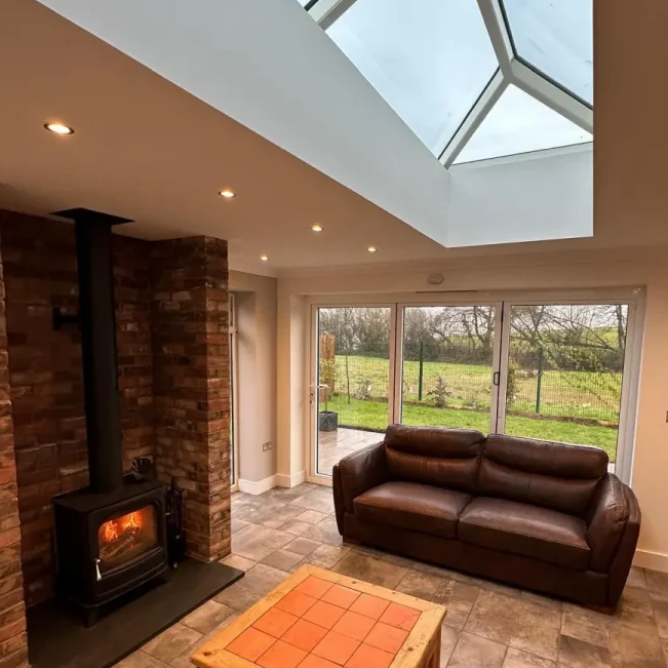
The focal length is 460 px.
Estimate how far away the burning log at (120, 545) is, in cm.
279.1
